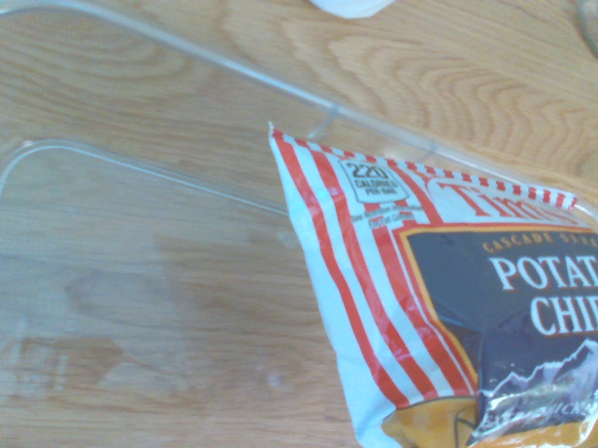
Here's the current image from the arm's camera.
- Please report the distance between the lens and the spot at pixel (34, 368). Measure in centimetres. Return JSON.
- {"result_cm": 23.2}
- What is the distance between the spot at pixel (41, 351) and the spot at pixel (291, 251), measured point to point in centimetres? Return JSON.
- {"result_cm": 12.0}
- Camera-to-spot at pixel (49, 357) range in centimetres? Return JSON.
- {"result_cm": 23.5}
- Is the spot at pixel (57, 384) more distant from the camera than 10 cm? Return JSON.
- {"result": true}
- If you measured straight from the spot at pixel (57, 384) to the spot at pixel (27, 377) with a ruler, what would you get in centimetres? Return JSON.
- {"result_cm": 1.2}
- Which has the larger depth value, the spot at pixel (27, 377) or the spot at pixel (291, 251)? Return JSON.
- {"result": "spot at pixel (291, 251)"}
